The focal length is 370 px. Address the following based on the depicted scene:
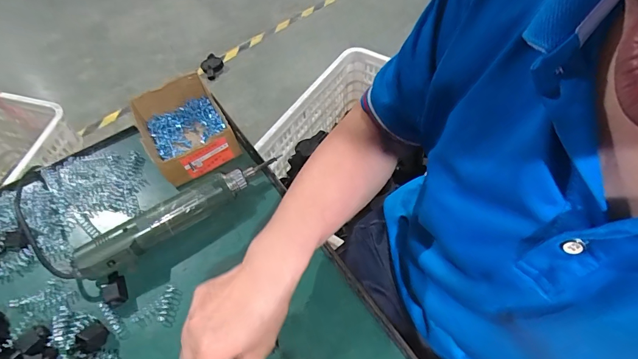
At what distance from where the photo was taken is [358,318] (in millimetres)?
386

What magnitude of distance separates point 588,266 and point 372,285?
1.011ft

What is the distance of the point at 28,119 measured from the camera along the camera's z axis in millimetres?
1087

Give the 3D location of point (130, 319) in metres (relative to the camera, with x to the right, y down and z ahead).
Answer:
(-0.203, 0.151, 0.402)

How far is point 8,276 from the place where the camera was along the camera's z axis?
43.8 cm

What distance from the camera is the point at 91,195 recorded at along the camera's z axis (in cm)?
49.0

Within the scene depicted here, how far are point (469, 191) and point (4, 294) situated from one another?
1.684 feet

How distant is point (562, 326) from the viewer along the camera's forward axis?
0.803ft

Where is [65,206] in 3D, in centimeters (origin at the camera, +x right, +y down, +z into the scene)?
(-32.8, 3.5, 48.2)

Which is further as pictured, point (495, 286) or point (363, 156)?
point (363, 156)

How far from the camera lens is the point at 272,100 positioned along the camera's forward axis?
1.80m

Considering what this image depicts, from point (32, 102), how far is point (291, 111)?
0.71m

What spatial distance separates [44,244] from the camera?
17.72 inches

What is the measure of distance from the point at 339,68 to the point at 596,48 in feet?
3.58

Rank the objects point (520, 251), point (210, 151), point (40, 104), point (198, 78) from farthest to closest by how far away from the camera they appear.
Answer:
point (40, 104) → point (198, 78) → point (210, 151) → point (520, 251)

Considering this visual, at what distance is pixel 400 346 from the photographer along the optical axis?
0.37 metres

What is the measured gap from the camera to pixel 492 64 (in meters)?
0.24

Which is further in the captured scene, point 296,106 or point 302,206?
point 296,106

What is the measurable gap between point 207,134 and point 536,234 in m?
0.43

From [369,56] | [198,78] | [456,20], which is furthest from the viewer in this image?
[369,56]

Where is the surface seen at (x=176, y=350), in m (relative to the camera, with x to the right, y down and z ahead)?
(-0.147, 0.175, 0.383)

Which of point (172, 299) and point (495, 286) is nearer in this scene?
point (495, 286)

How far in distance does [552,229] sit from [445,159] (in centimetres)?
9.5
